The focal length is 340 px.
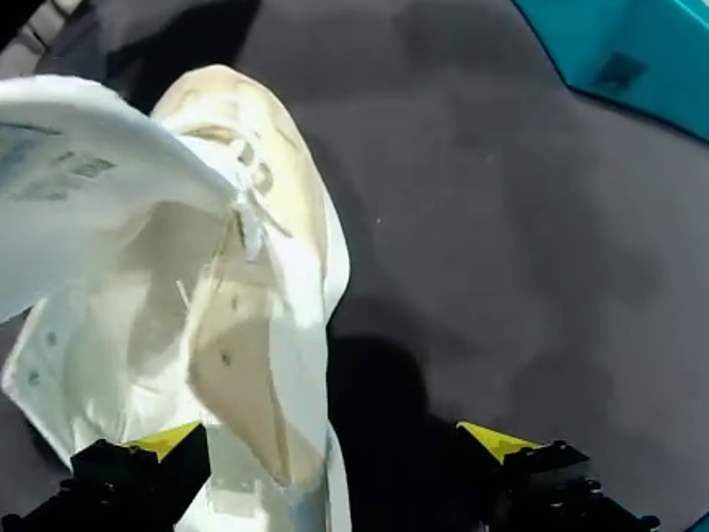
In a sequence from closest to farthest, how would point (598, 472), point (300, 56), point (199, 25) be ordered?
point (598, 472)
point (300, 56)
point (199, 25)

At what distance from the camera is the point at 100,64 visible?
0.252 m

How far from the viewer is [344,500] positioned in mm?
147

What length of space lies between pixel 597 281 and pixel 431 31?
234 millimetres

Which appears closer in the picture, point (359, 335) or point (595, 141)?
point (359, 335)

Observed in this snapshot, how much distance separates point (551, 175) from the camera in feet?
0.666

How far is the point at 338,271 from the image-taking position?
173 mm

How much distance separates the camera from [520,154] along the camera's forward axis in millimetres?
206

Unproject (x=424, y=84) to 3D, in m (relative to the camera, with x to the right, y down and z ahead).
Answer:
(0.052, -0.133, 0.222)

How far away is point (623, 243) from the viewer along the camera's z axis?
0.190 metres

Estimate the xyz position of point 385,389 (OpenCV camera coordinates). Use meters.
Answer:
(0.017, 0.063, 0.169)

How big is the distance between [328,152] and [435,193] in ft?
0.229

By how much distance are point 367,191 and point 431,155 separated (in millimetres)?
48

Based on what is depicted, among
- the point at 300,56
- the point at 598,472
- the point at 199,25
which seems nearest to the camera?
the point at 598,472

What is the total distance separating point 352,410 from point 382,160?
14.5cm

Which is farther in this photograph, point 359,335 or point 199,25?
point 199,25

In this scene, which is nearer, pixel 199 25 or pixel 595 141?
pixel 595 141

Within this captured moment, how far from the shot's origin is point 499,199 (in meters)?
0.197

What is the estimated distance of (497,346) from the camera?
0.174 m

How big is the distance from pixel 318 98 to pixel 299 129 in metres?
0.030

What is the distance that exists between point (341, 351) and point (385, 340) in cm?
2.4

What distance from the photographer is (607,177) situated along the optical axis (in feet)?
0.671

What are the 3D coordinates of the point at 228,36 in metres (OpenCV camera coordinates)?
(-0.107, -0.210, 0.244)
